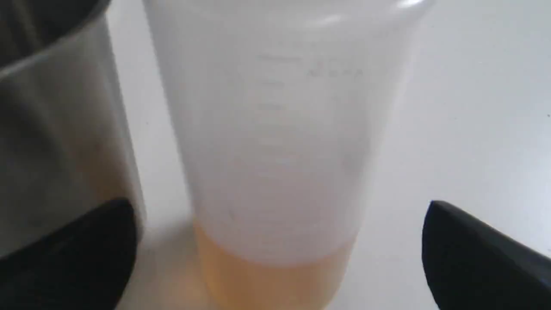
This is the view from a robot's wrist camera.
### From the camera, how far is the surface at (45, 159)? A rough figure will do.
11 cm.

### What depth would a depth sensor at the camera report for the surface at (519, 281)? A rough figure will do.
8 cm.

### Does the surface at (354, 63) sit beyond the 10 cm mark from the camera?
Yes.

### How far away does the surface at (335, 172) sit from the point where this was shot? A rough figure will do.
23 cm.

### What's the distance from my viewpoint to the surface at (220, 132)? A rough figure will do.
24 cm.

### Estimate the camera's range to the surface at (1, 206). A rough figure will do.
12 cm.

